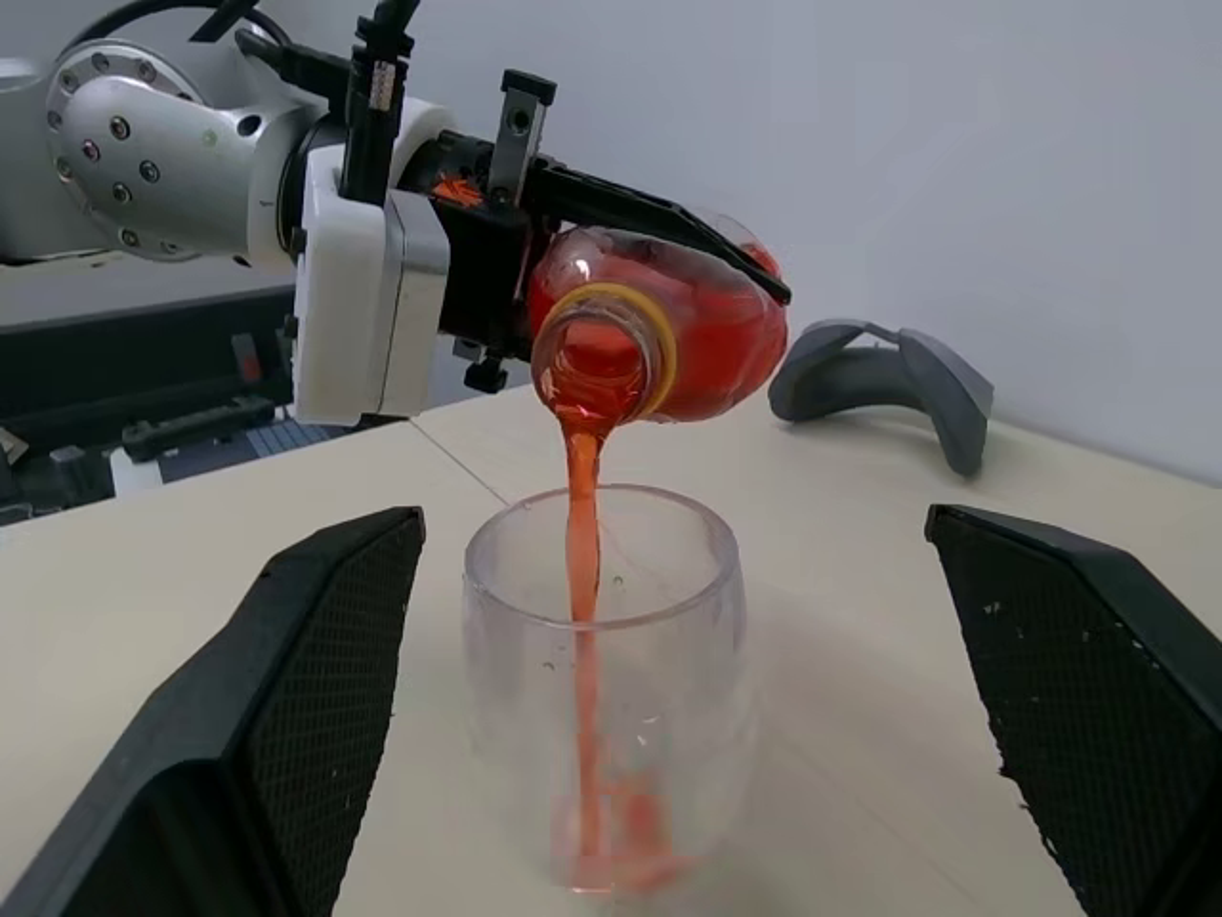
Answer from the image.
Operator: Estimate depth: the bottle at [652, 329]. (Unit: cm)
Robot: 17.6
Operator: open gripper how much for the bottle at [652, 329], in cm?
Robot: 4.7
